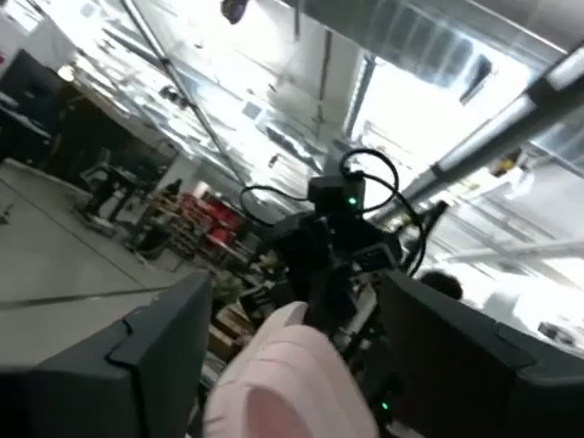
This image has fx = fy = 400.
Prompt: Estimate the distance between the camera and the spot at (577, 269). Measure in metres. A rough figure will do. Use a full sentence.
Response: The camera depth at the spot at (577, 269) is 3.7 metres.

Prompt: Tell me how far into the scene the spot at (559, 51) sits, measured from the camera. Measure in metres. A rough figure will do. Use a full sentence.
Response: In this image, the depth of the spot at (559, 51) is roughly 1.8 metres.

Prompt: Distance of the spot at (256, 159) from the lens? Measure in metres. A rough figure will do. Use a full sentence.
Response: From the lens, the spot at (256, 159) is about 5.5 metres away.

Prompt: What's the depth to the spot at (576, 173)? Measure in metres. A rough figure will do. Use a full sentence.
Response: The spot at (576, 173) sits 2.8 metres from the camera.

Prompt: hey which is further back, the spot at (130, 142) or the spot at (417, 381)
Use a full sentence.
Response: Of the spot at (130, 142) and the spot at (417, 381), the camera is farther from the spot at (130, 142).

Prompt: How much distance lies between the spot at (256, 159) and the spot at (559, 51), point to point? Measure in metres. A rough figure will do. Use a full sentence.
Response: The spot at (256, 159) and the spot at (559, 51) are 4.1 metres apart.

